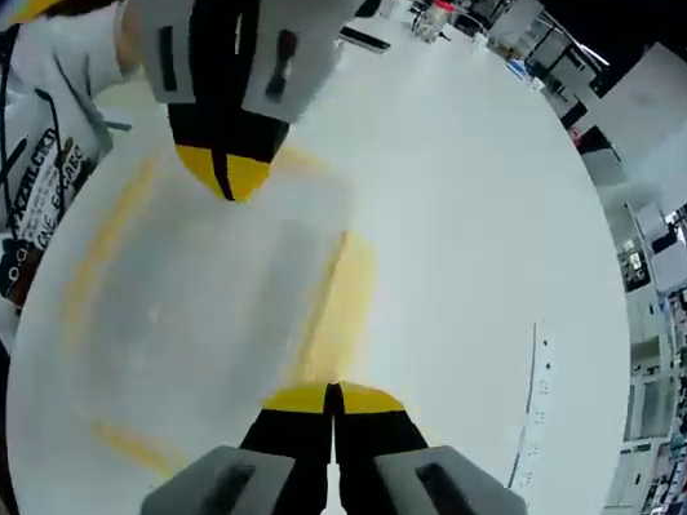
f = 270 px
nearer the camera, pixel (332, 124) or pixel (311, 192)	pixel (311, 192)
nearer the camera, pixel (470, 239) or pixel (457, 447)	pixel (457, 447)
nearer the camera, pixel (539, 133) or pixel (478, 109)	pixel (478, 109)
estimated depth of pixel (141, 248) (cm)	19
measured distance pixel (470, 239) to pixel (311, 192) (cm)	20
